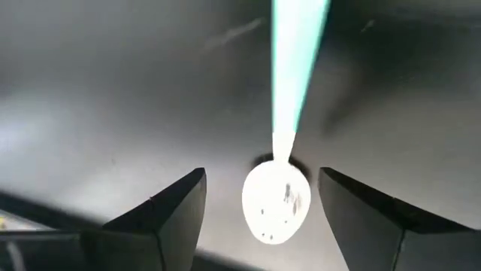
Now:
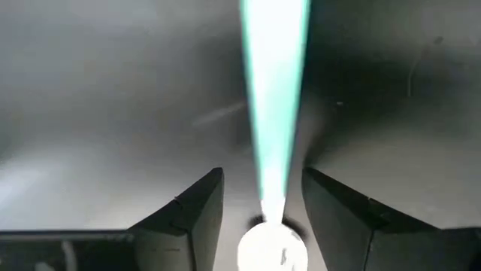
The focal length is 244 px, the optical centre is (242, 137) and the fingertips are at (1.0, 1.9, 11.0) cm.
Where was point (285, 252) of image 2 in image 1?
[289, 189]
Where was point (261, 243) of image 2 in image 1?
[266, 182]
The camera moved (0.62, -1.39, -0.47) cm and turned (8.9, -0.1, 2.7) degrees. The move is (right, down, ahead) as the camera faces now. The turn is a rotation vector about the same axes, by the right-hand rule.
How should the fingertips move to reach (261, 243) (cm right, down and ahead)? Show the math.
Match in image 1: (266, 182)
Lens distortion: small
Corrected for the turn = (266, 182) rotated by (-8.9, 0.1, -2.7) degrees = (271, 221)
Disparity in y = 221 - 243 = -22 px
Pixels from centre = 221 - 137 = 84 px
Depth = (focal length · move down - pixels from centre · move ahead) / disparity = (244 · (-1.39) - 84 · (-0.47)) / (-22) = (-339.16 - (-39.48)) / (-22) = -299.68 / (-22) = 13.6 cm
Right of the camera = (x - centre x) · depth / focal length = (261 - 242) · 13.6 / 244 = 1.1 cm
Down from the camera = (y - centre y) · depth / focal length = (243 - 137) · 13.6 / 244 = 5.9 cm
Offset = (right, down, depth) - fingertips = (1.1, 5.9, 13.6) - (1.0, 1.9, 11.0) = (0.1, 4.0, 2.6) cm
Between the fingers? no
